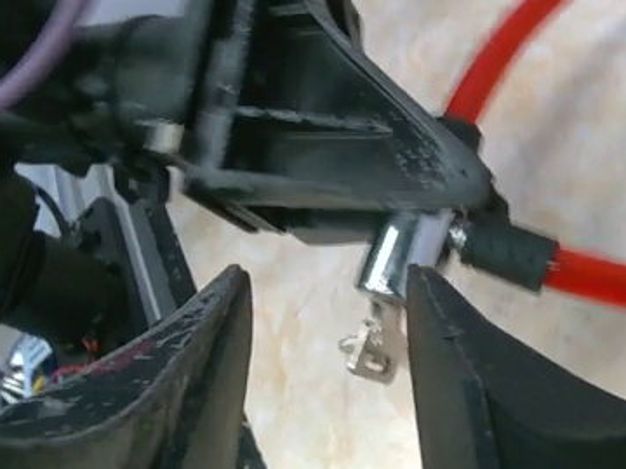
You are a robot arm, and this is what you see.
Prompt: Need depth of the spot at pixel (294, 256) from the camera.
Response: The spot at pixel (294, 256) sits about 388 mm away.

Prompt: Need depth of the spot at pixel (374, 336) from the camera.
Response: The spot at pixel (374, 336) sits about 195 mm away.

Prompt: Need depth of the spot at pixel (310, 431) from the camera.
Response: The spot at pixel (310, 431) sits about 330 mm away.

